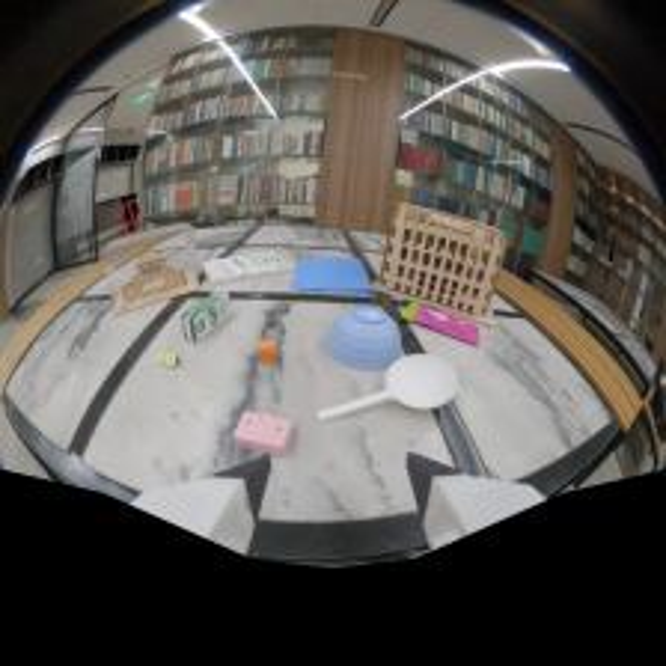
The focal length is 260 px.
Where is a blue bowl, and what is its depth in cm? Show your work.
Pixel: (364, 337)
Edges: (328, 338), (399, 338)
Span in pixels = 399 - 328 = 71 px
Physical span ~ 12.9 cm
Depth = focal length * physical span / span in pixels = 260 * 12.9 / 71 = 47.2 cm
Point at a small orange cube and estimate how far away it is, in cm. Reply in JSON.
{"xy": [269, 352], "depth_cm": 43.0}
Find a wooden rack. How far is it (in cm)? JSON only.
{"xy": [441, 263], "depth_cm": 66.8}
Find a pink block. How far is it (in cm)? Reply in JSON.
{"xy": [266, 432], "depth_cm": 29.5}
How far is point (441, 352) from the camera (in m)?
0.523
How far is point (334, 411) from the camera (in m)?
0.349
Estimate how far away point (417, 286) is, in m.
0.728
